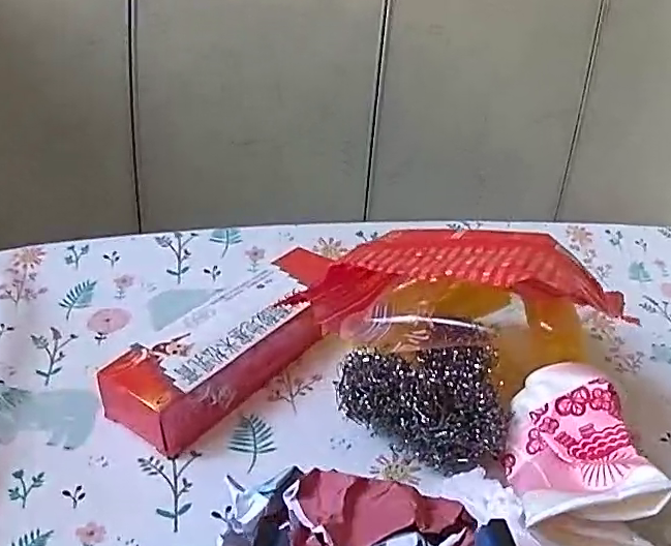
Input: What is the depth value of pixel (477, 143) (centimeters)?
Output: 111.8 centimeters.
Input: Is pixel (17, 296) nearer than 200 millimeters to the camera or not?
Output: No.
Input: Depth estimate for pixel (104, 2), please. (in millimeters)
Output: 862 millimeters.
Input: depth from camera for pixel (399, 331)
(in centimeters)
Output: 25.2 centimeters.
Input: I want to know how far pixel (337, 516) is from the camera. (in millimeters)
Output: 172 millimeters.
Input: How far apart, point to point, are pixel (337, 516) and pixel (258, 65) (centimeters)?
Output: 90.4 centimeters.
